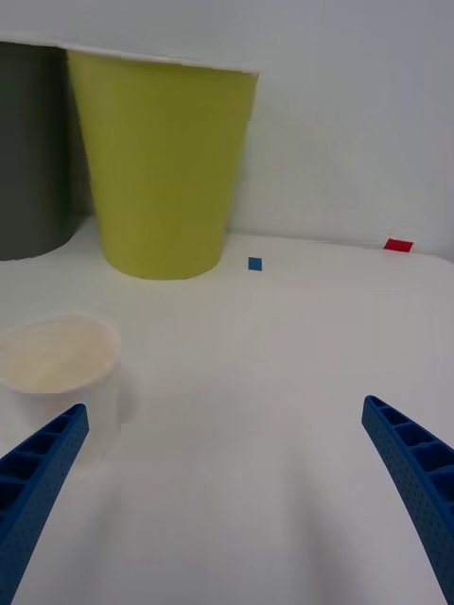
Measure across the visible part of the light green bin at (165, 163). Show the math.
Real size ≈ 22.4 cm
Opposite edges: (137, 275), (163, 63)
Size in the image = √((163 − 137)² + (275 − 63)²) = 214 px
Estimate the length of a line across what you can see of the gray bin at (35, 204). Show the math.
Real size ≈ 22.4 cm
Opposite edges: (36, 46), (36, 255)
Size in the image = 255 − 46 = 209 px
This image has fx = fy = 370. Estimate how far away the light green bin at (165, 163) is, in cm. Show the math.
Distance = focal length × real size / size in the image = 370 × 22.4 / 214 = 38.7 cm
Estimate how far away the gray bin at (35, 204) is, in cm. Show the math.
Distance = focal length × real size / size in the image = 370 × 22.4 / 209 = 39.7 cm
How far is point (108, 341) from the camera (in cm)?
23.7
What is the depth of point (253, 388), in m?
0.318
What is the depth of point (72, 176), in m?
0.531
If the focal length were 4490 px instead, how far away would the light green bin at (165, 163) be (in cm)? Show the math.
Distance = focal length × real size / size in the image = 4490 × 22.4 / 214 = 470.0 cm
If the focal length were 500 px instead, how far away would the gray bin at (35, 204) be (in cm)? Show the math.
Distance = focal length × real size / size in the image = 500 × 22.4 / 209 = 53.6 cm
